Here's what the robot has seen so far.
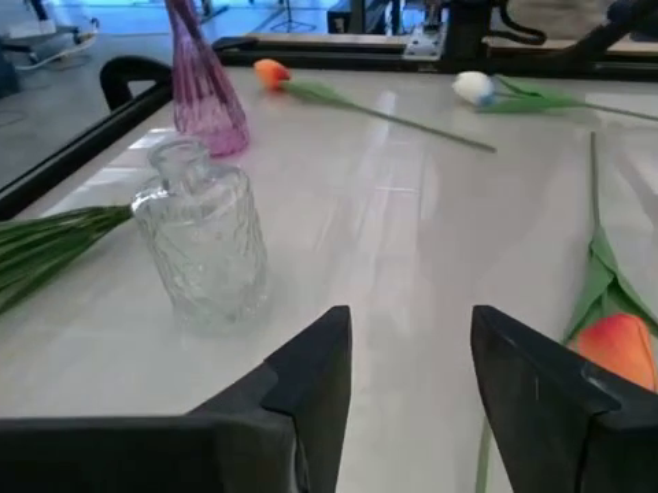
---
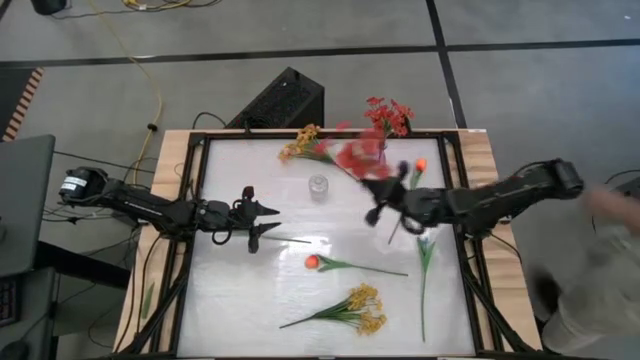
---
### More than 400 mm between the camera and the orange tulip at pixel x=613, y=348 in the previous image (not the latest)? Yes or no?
no

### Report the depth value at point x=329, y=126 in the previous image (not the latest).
496 mm

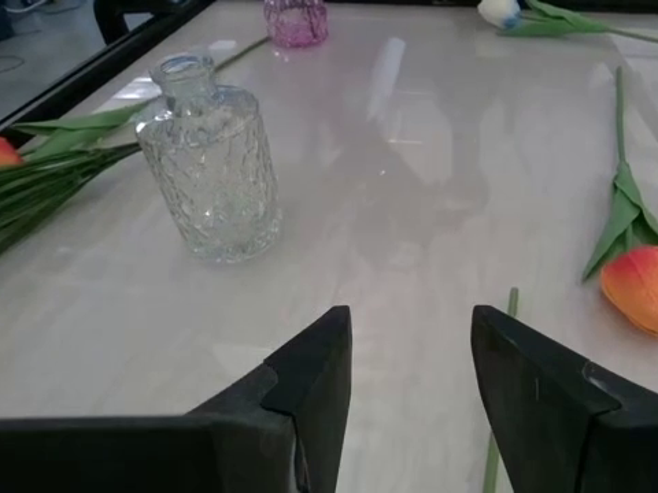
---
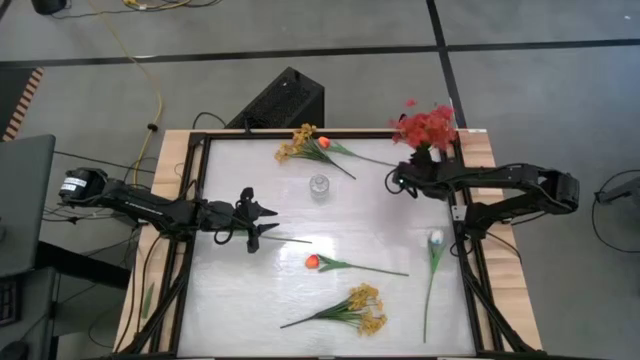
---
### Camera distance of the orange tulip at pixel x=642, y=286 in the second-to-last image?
198 mm

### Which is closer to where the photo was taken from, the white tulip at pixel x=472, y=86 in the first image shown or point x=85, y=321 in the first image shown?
point x=85, y=321 in the first image shown

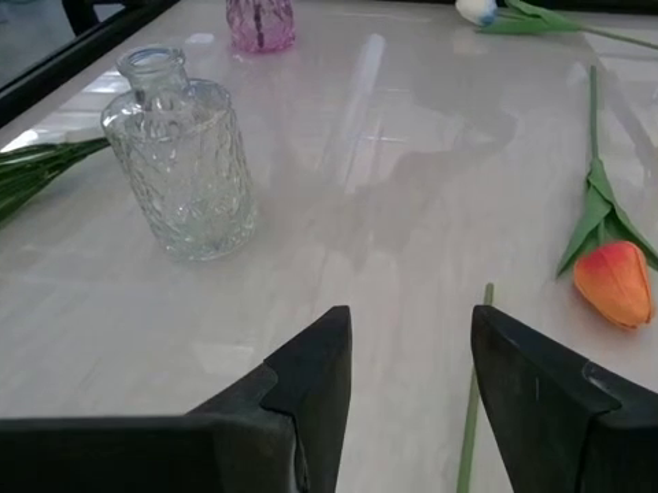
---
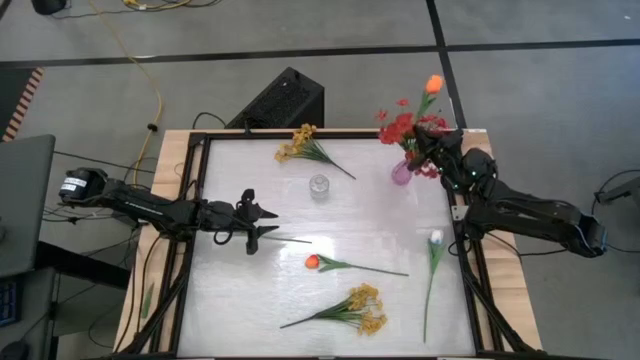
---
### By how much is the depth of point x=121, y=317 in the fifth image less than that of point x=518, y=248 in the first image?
69 mm

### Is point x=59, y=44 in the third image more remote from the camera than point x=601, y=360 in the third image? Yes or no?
yes

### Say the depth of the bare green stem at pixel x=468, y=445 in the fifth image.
181 mm

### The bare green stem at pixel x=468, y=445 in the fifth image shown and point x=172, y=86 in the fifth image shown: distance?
208 mm

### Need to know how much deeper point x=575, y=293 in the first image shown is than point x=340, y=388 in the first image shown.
187 mm

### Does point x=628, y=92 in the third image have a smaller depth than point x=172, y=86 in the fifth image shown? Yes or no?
no

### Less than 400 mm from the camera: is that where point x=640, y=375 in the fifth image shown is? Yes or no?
yes

